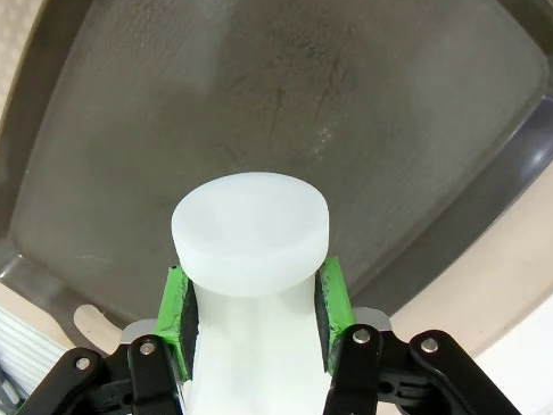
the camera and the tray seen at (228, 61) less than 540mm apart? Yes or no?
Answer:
yes
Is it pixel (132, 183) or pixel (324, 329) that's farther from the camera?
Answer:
pixel (132, 183)
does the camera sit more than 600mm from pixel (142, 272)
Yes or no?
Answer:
no
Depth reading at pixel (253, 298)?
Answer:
approximately 129mm
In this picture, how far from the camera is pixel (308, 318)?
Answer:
approximately 140mm
